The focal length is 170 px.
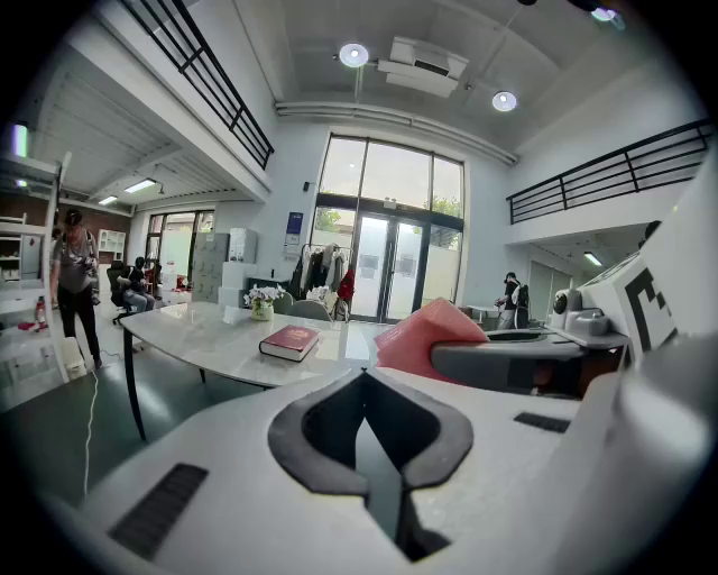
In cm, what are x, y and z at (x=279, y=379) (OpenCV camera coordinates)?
(-22.3, 26.0, 41.3)

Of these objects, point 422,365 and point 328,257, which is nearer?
point 422,365

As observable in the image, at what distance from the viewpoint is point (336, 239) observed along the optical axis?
3659 millimetres

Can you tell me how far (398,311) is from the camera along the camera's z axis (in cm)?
374.2

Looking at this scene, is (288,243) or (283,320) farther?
(288,243)

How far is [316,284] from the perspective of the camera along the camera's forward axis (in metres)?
3.239

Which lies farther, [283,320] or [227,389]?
[283,320]

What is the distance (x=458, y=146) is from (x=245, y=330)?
5.520m

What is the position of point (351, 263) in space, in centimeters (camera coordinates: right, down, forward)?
(-17.8, -48.7, 363.4)

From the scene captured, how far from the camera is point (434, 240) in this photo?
145.51 inches

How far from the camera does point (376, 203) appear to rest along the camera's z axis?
3.578 meters

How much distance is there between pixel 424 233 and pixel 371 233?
1217 mm

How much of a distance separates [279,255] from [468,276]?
4.076m

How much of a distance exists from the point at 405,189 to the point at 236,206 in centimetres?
394.4

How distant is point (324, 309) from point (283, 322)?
1.441ft

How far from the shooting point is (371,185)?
11.711 ft

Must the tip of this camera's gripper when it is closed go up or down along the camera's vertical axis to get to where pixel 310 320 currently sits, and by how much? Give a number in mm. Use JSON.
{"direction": "down", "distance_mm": 163}

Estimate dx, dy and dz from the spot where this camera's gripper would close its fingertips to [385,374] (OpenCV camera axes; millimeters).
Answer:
(7, 0, -15)

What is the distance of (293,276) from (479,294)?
4067 mm

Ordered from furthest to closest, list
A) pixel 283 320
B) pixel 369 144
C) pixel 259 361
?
pixel 369 144 > pixel 283 320 > pixel 259 361

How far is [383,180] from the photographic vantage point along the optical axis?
11.719ft

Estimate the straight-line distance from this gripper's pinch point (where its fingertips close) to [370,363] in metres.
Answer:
0.532

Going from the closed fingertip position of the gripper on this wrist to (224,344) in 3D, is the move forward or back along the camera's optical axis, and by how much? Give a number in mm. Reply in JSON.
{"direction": "forward", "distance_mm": 406}

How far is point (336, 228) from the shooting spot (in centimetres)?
364.9

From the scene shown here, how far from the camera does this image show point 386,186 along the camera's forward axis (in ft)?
11.762

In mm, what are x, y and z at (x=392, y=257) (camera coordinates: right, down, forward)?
(713, -624, 3693)

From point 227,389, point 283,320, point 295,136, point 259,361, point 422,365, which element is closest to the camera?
point 422,365
